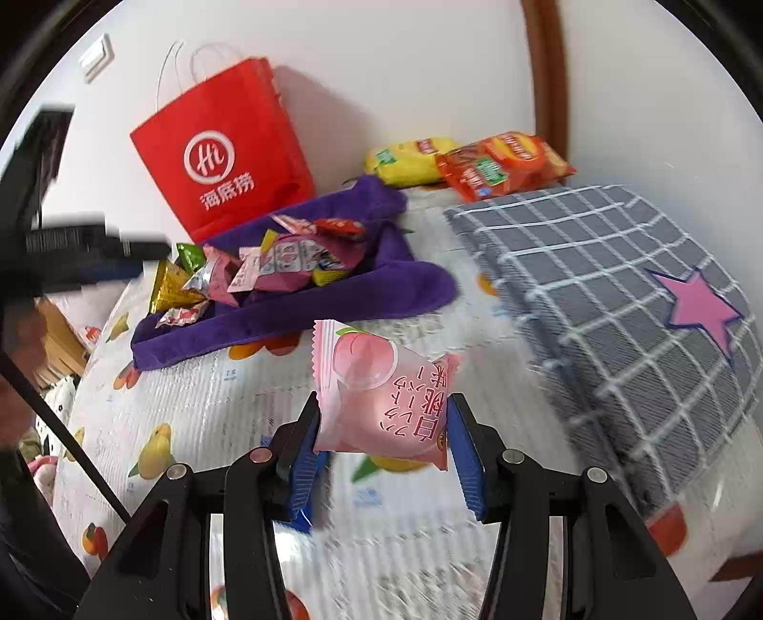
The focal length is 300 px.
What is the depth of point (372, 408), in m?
0.103
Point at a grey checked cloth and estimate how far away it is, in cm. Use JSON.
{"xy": [608, 379], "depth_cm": 13.4}
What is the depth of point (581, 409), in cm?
14.6
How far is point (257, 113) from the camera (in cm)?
29.1
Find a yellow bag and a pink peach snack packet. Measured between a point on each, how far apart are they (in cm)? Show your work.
Yellow bag: at (404, 164), depth ≈ 38.8 cm
Pink peach snack packet: at (382, 397), depth ≈ 10.4 cm
Gap in the image plane ≈ 26.4 cm
Depth gap = 38.8 - 10.4 = 28.4 cm
Distance = sqrt(gap in the image plane^2 + depth gap^2) = sqrt(26.4^2 + 28.4^2) = 38.8 cm
